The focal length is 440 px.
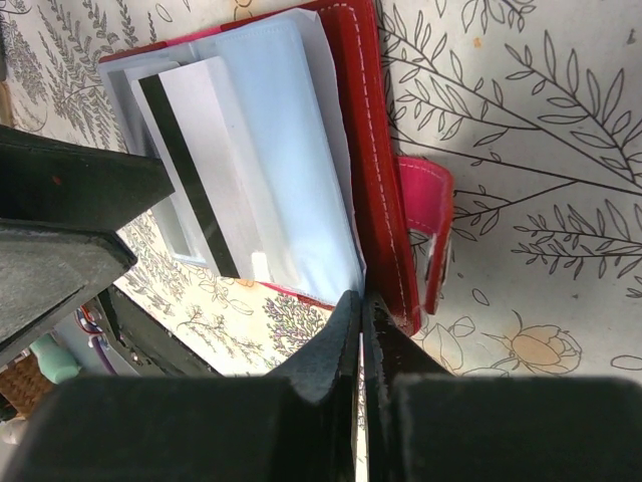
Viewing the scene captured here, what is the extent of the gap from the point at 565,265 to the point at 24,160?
0.654ft

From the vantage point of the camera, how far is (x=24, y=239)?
130 millimetres

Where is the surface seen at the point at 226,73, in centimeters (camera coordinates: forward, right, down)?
(13.5, -2.8, -5.1)

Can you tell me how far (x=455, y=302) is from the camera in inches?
5.06

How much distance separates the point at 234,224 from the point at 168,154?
4.0cm

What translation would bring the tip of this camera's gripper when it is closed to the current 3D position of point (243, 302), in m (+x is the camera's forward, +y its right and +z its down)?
(0.081, -0.054, 0.012)

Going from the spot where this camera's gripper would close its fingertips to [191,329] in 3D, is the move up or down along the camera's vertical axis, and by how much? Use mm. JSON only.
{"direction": "down", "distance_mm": 40}

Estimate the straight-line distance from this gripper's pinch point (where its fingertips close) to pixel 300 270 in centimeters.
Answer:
2.4

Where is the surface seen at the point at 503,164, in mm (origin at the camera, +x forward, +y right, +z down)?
(100, 43, -18)

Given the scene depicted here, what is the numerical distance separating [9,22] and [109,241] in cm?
23.2

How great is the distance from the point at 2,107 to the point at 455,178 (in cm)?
38.1

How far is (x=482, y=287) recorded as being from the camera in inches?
4.69

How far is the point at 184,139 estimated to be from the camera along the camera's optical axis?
0.547ft

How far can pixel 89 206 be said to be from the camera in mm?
195

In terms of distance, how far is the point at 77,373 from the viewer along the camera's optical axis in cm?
74.4

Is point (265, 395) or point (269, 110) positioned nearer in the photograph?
point (265, 395)

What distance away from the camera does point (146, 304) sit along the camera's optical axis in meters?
0.347

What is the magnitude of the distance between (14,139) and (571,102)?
0.200 m

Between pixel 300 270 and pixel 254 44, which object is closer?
pixel 254 44

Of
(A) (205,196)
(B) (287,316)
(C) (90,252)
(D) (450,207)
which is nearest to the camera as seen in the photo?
(D) (450,207)

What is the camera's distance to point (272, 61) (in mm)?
118

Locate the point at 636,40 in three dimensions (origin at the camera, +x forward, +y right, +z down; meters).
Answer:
(0.072, 0.056, -0.036)

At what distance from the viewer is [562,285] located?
0.102m

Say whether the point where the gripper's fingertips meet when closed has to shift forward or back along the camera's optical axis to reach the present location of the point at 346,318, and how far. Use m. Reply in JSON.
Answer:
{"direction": "back", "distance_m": 0.036}

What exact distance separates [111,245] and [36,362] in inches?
30.74

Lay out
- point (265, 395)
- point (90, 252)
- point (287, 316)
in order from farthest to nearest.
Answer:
point (287, 316) > point (90, 252) > point (265, 395)

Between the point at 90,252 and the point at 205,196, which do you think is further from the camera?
the point at 205,196
